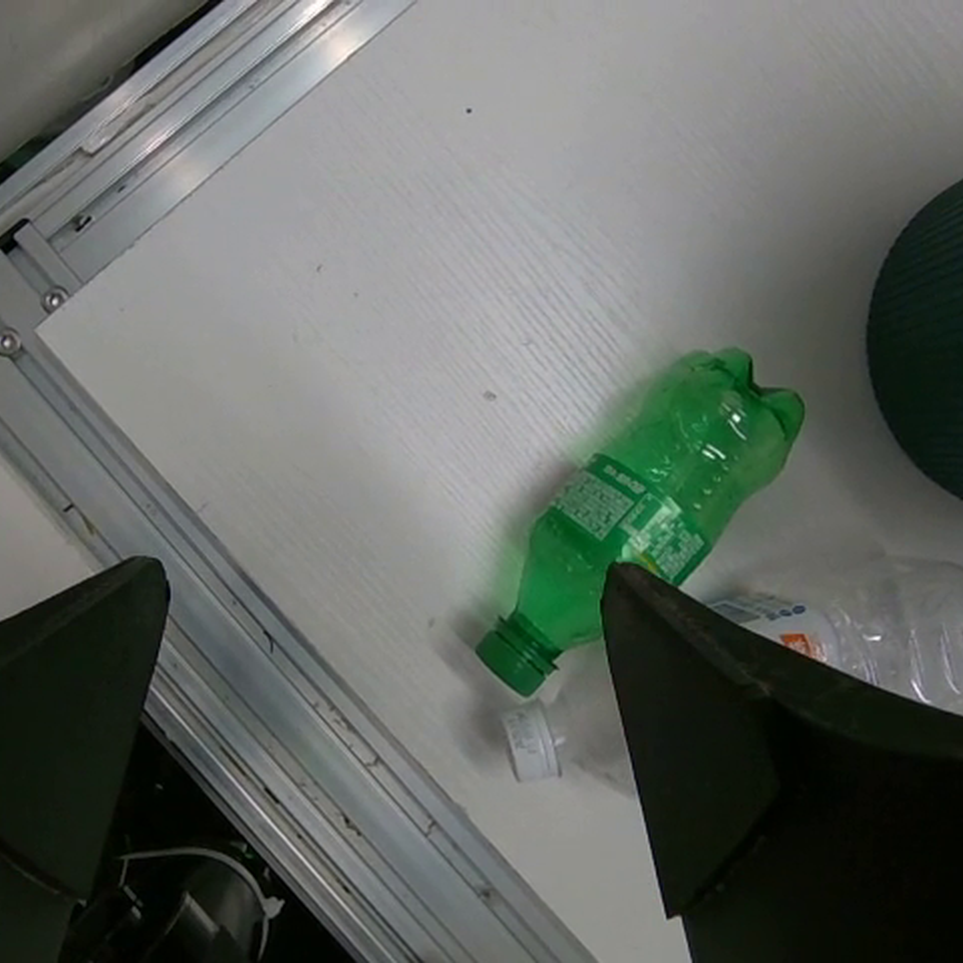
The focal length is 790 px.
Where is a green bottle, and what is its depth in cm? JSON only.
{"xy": [647, 512], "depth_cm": 29.7}
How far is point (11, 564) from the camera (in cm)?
33.8
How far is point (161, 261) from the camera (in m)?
0.35
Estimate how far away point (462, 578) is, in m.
0.35
